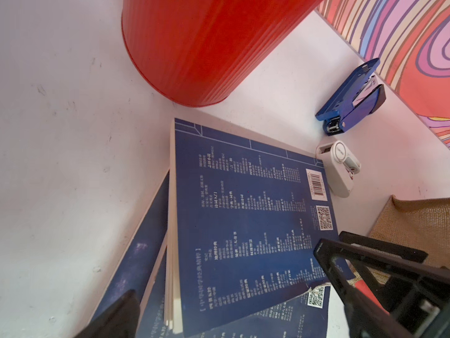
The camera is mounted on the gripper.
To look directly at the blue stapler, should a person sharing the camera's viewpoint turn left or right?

right

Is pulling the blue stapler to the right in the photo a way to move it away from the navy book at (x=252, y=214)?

yes

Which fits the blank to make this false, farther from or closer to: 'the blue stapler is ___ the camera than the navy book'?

closer to

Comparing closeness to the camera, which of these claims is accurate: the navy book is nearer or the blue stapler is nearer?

the navy book is nearer

